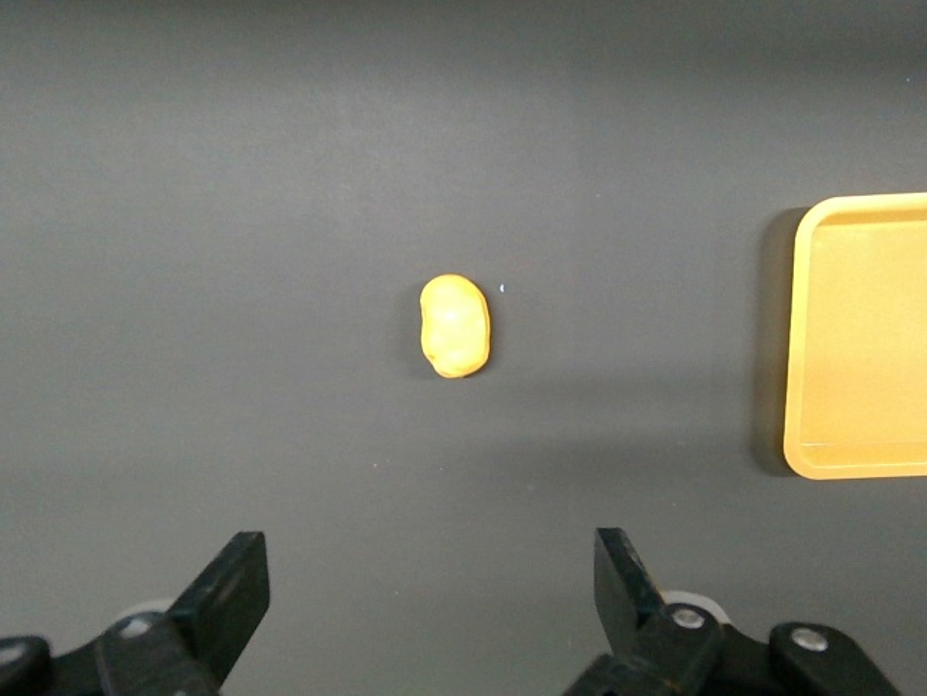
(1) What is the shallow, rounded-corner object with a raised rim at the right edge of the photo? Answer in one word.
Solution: Tray
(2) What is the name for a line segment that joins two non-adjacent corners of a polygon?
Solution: It is called a diagonal.
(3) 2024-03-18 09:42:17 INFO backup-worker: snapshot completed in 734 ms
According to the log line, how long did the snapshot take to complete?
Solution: The snapshot took 734 ms to complete.
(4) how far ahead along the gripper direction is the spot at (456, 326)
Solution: About 338 millimeters
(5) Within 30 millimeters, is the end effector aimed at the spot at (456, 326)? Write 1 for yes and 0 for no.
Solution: 0
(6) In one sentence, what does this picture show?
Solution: The picture shows a small yellow lump and part of a yellow tray on a grey surface, with black gripper fingers at the bottom.
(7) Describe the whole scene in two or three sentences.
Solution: A small, smooth yellow lump sits near the middle of a plain grey surface. A shallow yellow tray is partly visible at the right edge. Two black gripper fingers reach in from the bottom corners.
